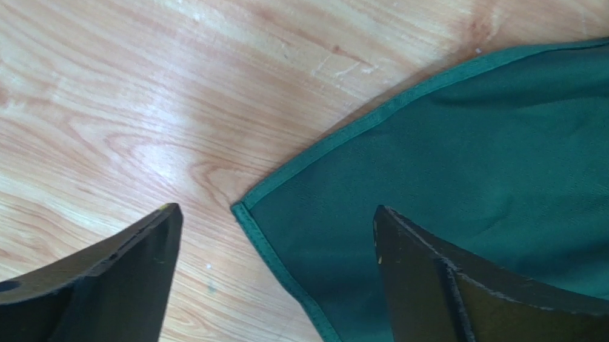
Q1. How far into the scene is the point at 204,40, counting from the camera in meters? Tell me briefly.
A1. Roughly 0.18 m from the viewpoint.

Q2. The point at 136,316 is how far from the camera in meters? Tell me briefly.
A2. 0.10 m or so.

Q3. I'd like the distance from the camera to the point at 502,301. Give it in meters. Tell me briefly.
A3. I'd estimate 0.07 m.

Q4. Which is further off, the point at 22,153 or the point at 545,248? Tell me briefly.
A4. The point at 545,248, it's more distant.

Q5. Could you estimate how far the point at 353,69 is from the camera in meters? Tell me briefly.
A5. It's 0.19 m away.

Q6. Estimate the distance from the camera to the point at 562,95. Give it in meters. Tell me briefly.
A6. Looks like 0.21 m.

Q7. Can you estimate how far the point at 136,316 is from the point at 545,248 in meters? Tell me briefly.
A7. Around 0.22 m, point to point.

